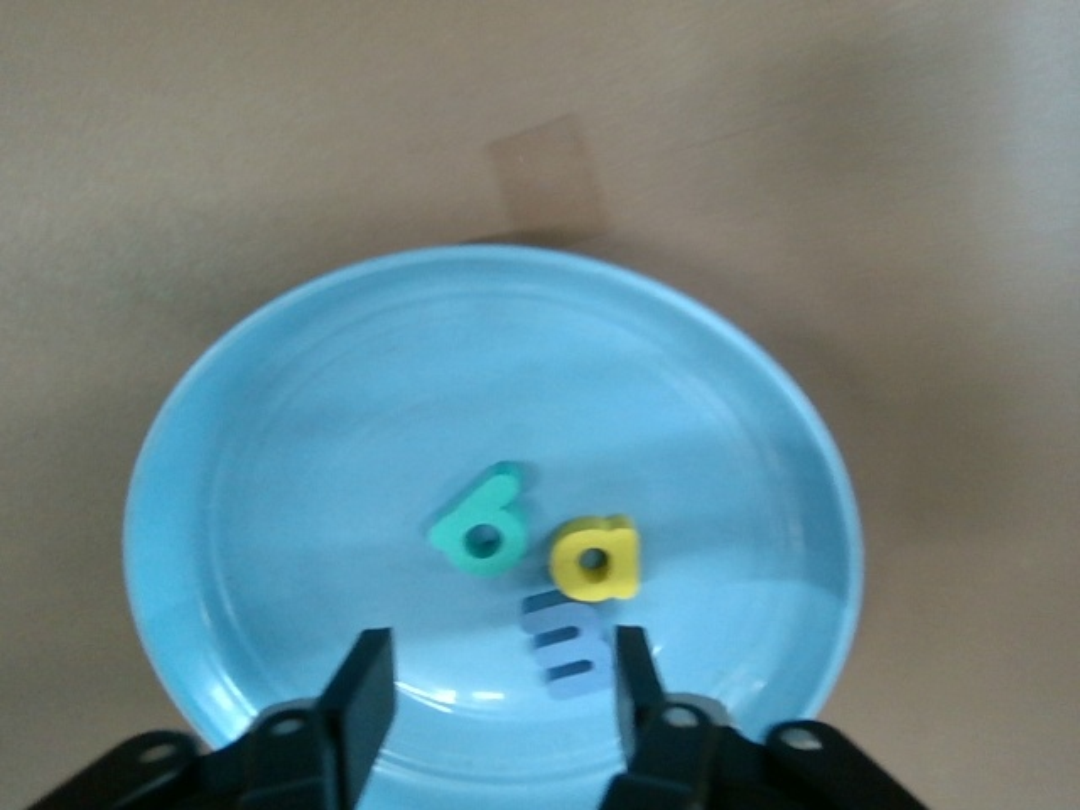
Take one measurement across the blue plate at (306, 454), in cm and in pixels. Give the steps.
Real size: about 18.9 cm
Edge pixels: (125, 528), (858, 528)
Size in the image = 858 - 125 = 733 px
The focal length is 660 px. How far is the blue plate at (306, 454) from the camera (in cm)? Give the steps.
Depth = focal length * real size / size in the image = 660 * 18.9 / 733 = 17.0 cm
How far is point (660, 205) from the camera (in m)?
0.164
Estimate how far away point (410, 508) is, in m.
0.189
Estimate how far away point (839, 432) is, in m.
0.185
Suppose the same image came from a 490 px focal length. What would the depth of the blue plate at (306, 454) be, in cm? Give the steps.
Depth = focal length * real size / size in the image = 490 * 18.9 / 733 = 12.6 cm
